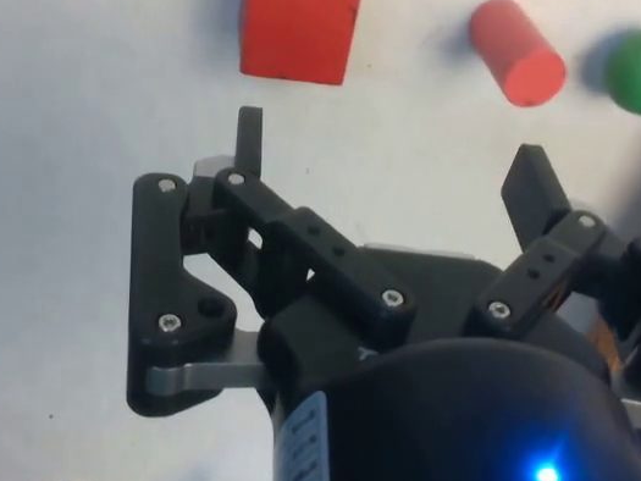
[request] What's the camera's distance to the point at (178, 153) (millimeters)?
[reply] Roughly 422 millimeters
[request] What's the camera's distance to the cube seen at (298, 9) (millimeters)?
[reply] Roughly 322 millimeters
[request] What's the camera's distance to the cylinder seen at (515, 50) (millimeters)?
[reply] Roughly 346 millimeters
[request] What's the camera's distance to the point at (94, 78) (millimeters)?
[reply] Roughly 389 millimeters
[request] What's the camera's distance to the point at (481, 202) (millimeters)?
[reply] Roughly 465 millimeters
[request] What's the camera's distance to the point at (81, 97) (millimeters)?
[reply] Roughly 395 millimeters
